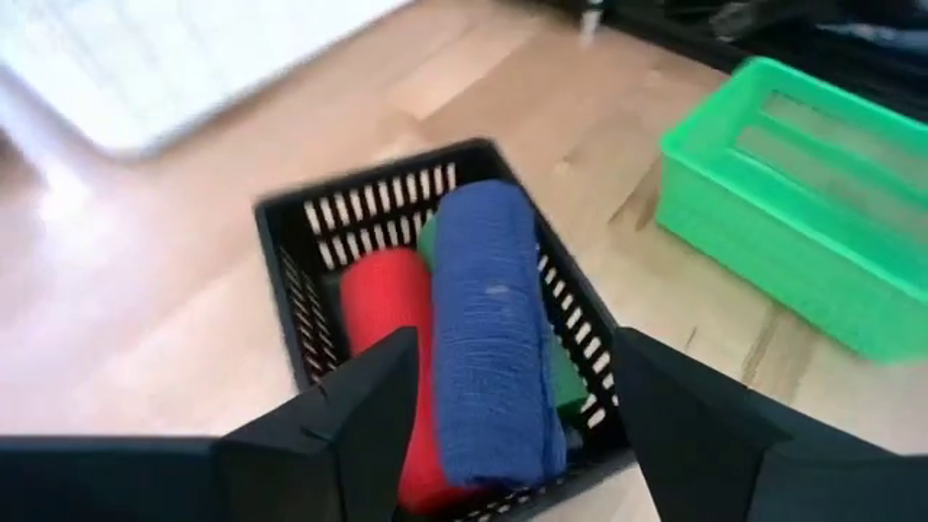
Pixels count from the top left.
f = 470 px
[request] In end-effector terms, how much left/right and up/down until the tool tip points at the green tray seen at x=799, y=189? Tell me briefly.
[reply] Correction is 19.1 cm right and 0.3 cm up.
[request] Tell me the gap between the fingertips and the blue roll seen at x=487, y=326. Tell me briefly.
[reply] About 5.1 cm straight-line.
[request] how far in front of the tool tip is the red roll seen at x=380, y=313, along the approach
Tell me briefly.
[reply] Something like 7.7 cm.
[request] To aim at the green roll seen at x=564, y=380, must I shift up or down in what my camera sees? Tell me briefly.
[reply] Nudge it down.
